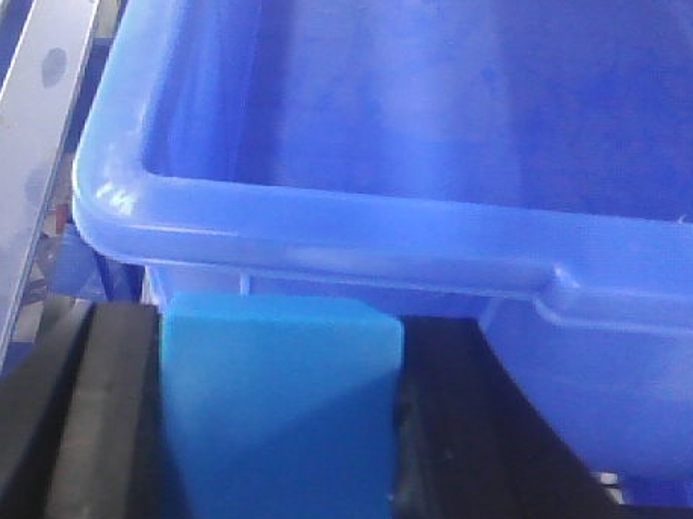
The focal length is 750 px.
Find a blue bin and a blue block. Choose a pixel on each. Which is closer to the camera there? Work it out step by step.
Blue bin: at (453, 94), depth ≈ 44.5 cm
Blue block: at (279, 385), depth ≈ 10.0 cm
Compare the depths: 10.0 < 44.5
Closer: blue block
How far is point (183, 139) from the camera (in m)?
0.239
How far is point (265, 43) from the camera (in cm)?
46.5
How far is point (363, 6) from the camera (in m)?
0.493
